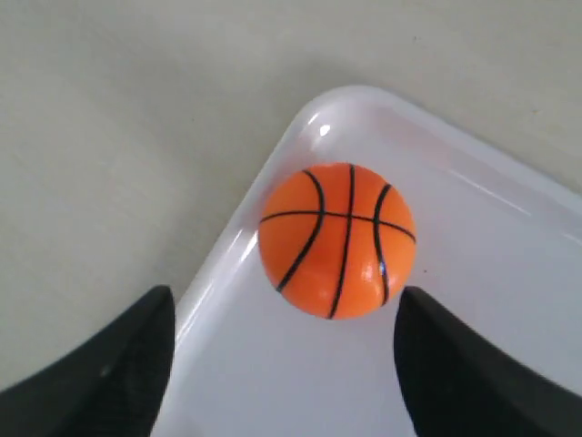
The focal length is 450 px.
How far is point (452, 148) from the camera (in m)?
0.19
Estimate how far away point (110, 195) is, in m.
0.22
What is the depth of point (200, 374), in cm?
20.8
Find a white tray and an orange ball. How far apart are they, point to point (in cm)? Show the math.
White tray: pixel (491, 301), depth ≈ 18.6 cm
Orange ball: pixel (336, 238), depth ≈ 14.6 cm
Offset across the image ≈ 7.4 cm
Depth offset = 18.6 - 14.6 = 4.0 cm
Distance = sqrt(offset across the image^2 + depth offset^2) = sqrt(7.4^2 + 4.0^2) = 8.4 cm
